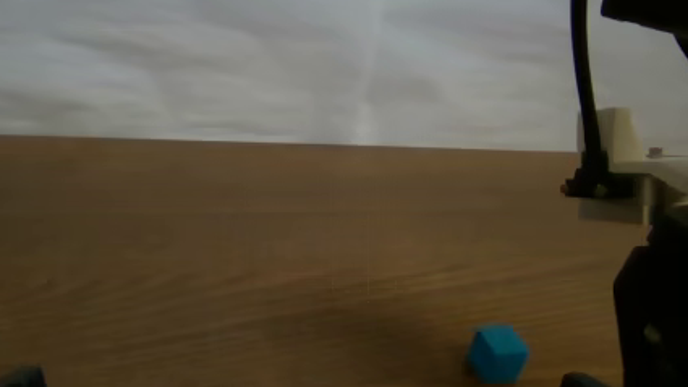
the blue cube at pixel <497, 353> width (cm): 3.8
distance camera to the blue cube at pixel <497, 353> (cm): 34.2
